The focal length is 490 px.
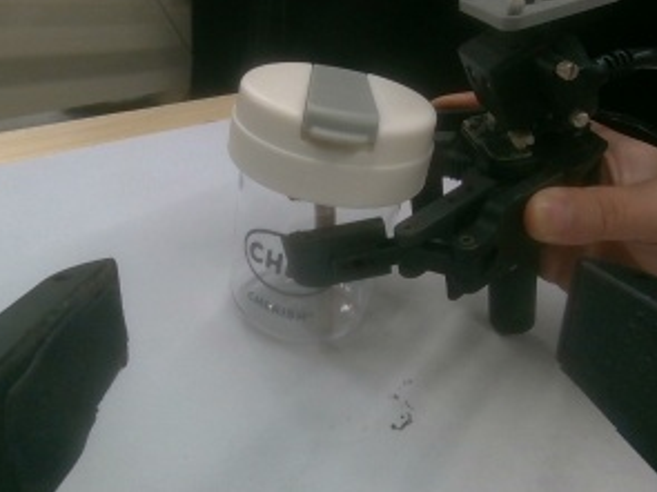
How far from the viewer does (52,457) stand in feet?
0.208

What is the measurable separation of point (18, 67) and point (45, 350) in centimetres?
162.7

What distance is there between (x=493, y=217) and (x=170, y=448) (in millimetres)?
146

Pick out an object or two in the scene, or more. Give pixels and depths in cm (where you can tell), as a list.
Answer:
- white lid (332, 136): 15.9 cm
- clear glass jar (295, 286)

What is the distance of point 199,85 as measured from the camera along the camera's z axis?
167.6 cm

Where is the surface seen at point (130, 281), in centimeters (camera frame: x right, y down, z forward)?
(-10.6, 1.9, 25.0)

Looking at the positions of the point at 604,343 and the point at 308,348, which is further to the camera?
the point at 308,348

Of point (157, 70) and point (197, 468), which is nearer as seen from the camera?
point (197, 468)

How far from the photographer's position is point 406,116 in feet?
0.585

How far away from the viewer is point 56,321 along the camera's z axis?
2.60 inches

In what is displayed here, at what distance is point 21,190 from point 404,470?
11.09 inches

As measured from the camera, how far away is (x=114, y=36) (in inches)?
60.09

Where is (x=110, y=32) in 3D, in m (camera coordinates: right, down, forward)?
(-0.704, -0.690, 1.506)

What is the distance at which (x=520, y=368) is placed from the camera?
0.254m

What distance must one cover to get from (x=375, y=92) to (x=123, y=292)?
6.23 inches

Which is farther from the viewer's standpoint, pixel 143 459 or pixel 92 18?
pixel 92 18

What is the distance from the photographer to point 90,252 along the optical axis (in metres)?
0.263

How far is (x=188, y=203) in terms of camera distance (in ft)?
1.062
